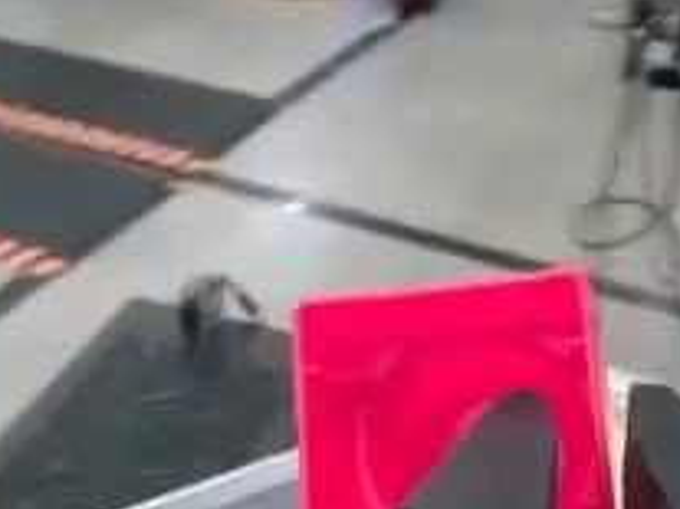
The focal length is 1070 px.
In the actual world, point (x=359, y=24) is how far from point (x=310, y=136) in centimetres? -> 83
Is it point (x=310, y=136) or point (x=27, y=500) that's farther from the camera? -> point (x=310, y=136)
does point (x=136, y=77) sit closer to the lens than point (x=87, y=257) does -> no
Checking: how far is point (x=359, y=24) from my camera right now in centimetres? -> 344
Depth-wise, point (x=422, y=80) or point (x=530, y=418): which comes first? -> point (x=530, y=418)
